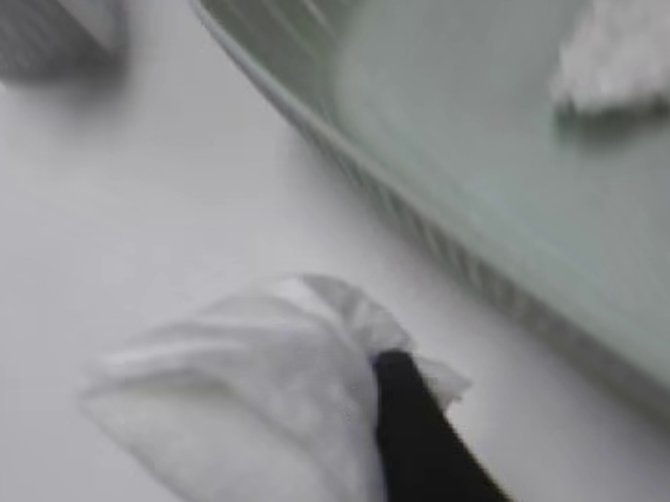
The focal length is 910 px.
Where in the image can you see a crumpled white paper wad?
(259, 432)

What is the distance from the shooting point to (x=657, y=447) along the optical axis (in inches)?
10.04

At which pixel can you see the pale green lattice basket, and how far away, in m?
[490,164], 0.288 m

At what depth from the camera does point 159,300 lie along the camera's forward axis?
0.296m

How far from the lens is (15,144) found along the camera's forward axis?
0.317 meters

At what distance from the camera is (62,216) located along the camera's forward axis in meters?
0.309

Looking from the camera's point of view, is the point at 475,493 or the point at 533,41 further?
the point at 533,41

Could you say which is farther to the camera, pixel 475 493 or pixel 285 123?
pixel 285 123

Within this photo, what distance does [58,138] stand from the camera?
1.033ft

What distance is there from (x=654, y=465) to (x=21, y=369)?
197 millimetres

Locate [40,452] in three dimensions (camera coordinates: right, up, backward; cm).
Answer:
(-9.3, -6.4, -29.3)

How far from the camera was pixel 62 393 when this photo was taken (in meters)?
0.296

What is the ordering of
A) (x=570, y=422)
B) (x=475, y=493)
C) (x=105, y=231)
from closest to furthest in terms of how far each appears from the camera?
(x=475, y=493)
(x=570, y=422)
(x=105, y=231)

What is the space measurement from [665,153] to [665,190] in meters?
0.012

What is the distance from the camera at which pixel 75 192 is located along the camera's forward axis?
0.310 m

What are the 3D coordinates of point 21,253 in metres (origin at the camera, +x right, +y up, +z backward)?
(-0.104, -0.001, -0.309)

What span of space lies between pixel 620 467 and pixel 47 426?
176 mm

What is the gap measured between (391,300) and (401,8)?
100 millimetres

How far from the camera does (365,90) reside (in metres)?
0.302
